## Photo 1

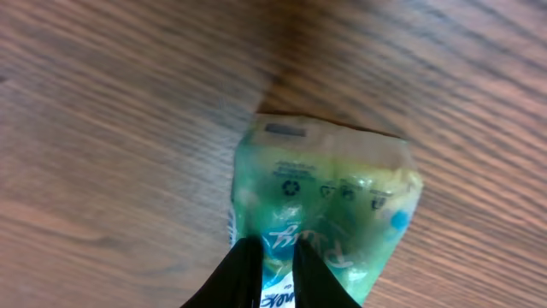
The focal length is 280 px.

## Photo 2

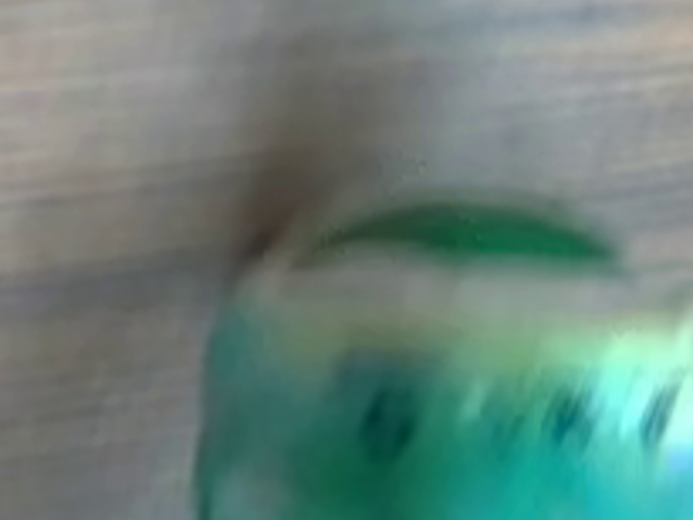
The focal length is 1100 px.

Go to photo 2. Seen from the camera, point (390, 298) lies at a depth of 4 inches.
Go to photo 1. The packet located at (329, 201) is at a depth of 4 inches.
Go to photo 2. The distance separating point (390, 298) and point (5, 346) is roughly 5 inches.
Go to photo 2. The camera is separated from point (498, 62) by 8 inches.
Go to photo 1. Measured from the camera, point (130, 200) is 5 inches away.
